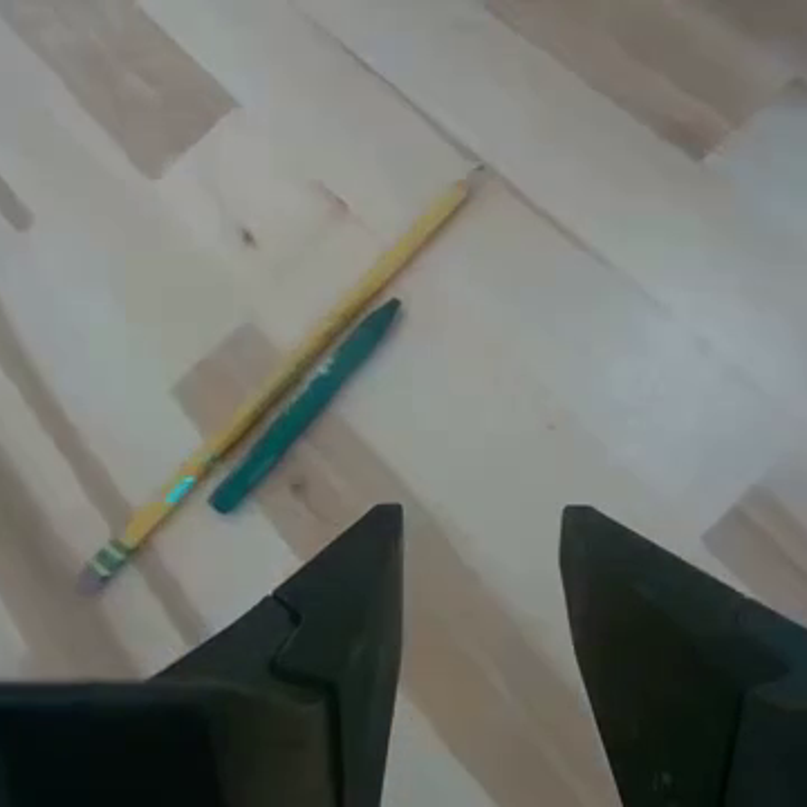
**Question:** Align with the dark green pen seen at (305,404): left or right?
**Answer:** Left

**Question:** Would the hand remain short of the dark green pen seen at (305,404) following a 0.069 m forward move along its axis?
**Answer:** Yes

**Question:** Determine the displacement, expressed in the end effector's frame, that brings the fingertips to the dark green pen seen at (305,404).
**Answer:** 0.046 m left, 0.026 m down, 0.126 m forward

